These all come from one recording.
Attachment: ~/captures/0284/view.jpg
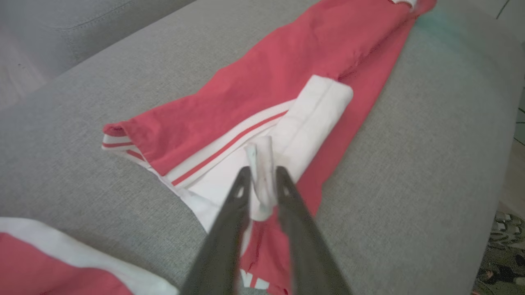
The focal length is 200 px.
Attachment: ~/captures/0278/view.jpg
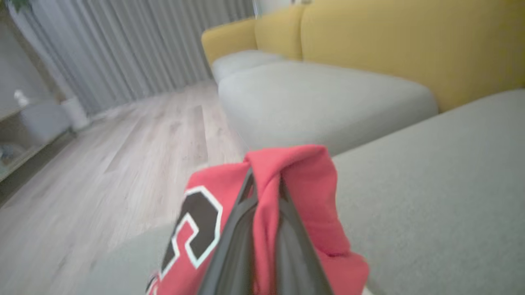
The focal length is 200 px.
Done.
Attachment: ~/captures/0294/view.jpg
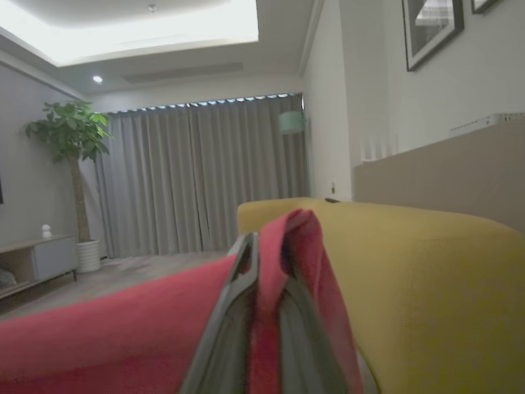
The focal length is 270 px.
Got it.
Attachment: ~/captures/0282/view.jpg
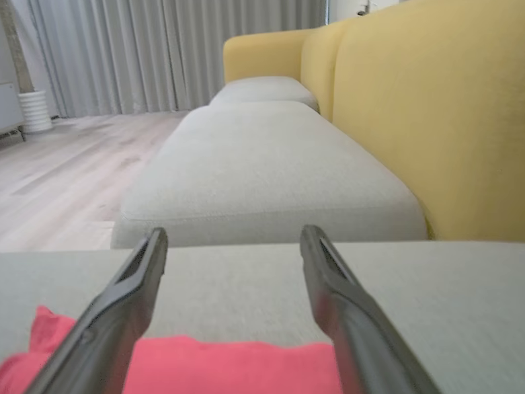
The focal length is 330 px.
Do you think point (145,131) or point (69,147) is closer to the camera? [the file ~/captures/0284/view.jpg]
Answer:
point (145,131)
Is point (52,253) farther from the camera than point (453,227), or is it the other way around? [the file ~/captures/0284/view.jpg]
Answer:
point (453,227)
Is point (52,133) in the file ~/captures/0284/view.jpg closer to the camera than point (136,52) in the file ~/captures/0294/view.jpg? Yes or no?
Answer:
yes
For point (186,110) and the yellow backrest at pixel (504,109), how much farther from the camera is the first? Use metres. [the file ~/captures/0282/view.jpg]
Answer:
roughly 3.115 m
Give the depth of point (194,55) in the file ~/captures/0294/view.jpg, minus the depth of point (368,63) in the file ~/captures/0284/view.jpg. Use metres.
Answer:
3.000 m
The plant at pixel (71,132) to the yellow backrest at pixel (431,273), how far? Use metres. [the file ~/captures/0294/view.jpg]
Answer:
roughly 3.568 m
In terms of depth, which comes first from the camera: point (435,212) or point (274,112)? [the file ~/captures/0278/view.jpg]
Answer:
point (435,212)
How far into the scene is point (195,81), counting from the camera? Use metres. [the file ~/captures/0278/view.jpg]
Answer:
roughly 3.336 m
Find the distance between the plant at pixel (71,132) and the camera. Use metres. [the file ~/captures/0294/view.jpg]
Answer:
roughly 2.972 m
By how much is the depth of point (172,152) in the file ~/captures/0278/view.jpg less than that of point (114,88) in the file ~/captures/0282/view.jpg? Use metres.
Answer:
2.184 m
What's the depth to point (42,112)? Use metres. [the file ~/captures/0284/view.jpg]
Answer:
roughly 0.197 m
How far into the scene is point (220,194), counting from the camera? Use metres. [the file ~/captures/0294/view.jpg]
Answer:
roughly 3.848 m
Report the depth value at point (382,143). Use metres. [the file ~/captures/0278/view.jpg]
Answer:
roughly 0.402 m
